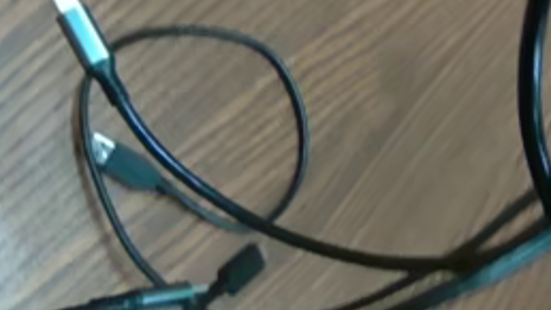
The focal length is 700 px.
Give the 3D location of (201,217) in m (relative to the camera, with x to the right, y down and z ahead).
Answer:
(-0.041, 0.034, 0.380)

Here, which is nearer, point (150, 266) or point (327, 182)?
point (150, 266)

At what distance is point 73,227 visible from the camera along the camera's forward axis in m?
0.344

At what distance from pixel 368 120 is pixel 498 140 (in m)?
0.118

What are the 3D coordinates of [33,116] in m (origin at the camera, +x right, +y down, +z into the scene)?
(-0.123, -0.020, 0.346)

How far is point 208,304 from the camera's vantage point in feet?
1.215

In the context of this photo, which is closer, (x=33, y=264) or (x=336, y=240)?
(x=33, y=264)

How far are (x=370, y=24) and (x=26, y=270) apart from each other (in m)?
0.276

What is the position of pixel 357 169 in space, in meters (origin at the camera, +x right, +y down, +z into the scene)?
(0.051, 0.009, 0.442)

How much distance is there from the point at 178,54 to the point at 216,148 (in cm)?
5.8

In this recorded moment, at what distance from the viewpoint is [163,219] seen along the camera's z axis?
0.368 metres

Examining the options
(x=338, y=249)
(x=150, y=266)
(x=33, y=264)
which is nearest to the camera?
(x=33, y=264)

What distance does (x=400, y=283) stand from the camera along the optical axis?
43.6 cm

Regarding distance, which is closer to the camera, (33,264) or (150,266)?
(33,264)

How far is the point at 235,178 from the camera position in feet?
1.298

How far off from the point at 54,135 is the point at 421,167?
0.794 feet

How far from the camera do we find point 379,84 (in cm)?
46.6

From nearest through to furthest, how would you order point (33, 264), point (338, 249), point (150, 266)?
point (33, 264)
point (150, 266)
point (338, 249)

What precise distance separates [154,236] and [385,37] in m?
0.219

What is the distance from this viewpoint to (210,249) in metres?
0.378

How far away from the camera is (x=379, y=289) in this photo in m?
0.428

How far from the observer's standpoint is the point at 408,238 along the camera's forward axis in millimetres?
449

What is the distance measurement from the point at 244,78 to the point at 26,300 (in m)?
0.176
